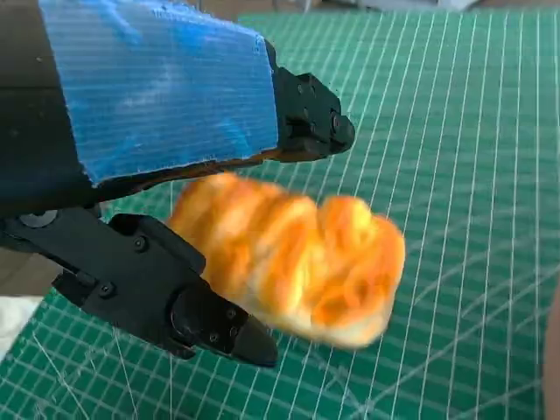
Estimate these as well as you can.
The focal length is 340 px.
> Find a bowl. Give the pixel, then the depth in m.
I can't spot any bowl.
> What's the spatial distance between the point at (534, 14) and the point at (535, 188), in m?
Straight line: 0.150m.
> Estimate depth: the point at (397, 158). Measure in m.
Roughly 0.196m from the viewpoint.
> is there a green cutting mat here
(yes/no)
Yes.
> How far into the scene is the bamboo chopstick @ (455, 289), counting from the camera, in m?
I don't see the bamboo chopstick anywhere in the frame.
